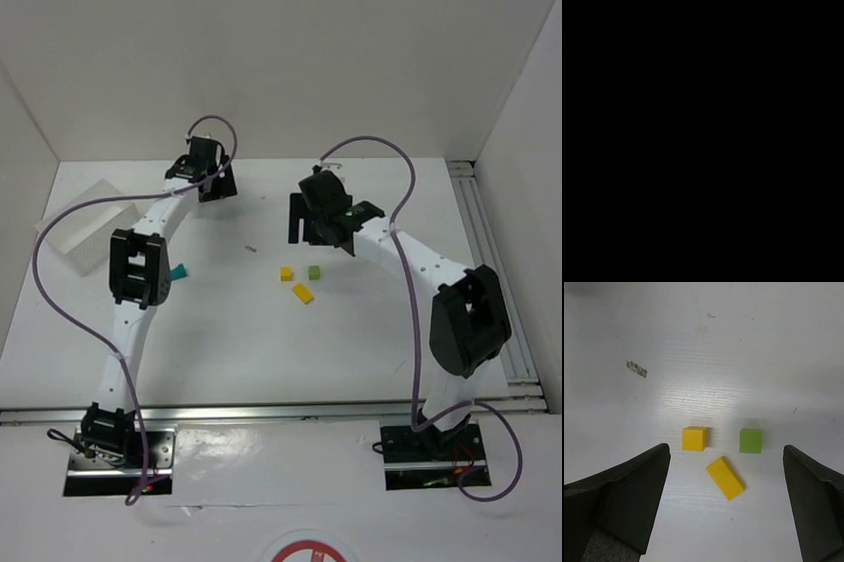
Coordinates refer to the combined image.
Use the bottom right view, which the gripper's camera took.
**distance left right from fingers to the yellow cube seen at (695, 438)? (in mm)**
left by 40 millimeters

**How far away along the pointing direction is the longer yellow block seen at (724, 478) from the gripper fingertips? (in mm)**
approximately 45 millimeters

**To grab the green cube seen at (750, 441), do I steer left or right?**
right

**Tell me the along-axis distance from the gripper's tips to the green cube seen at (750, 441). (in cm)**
approximately 6.7 centimeters

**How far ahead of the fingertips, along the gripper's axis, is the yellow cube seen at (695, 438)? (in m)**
approximately 0.074 meters

